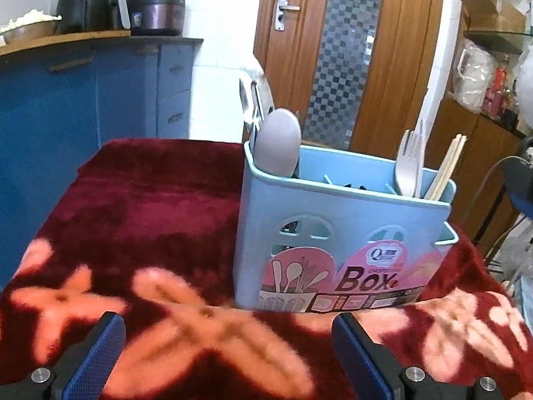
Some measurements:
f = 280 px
1. Set the gripper width for the grey spoon: how wide is it? Round it.
0.02 m
2. How far do you reckon the wooden door located at (352,33) is from the pale fork located at (412,162)?
A: 3.29 m B: 5.36 m C: 2.02 m D: 1.24 m
D: 1.24 m
3. What's the depth to the wooden door?
A: 0.97 m B: 1.93 m
A: 0.97 m
4. The dark red flowered cloth is how far from the camera?
A: 0.18 m B: 0.29 m
B: 0.29 m
5. Of the light blue utensil box and the pale fork, which sits deeper in the scene?
A: the light blue utensil box B: the pale fork
B: the pale fork
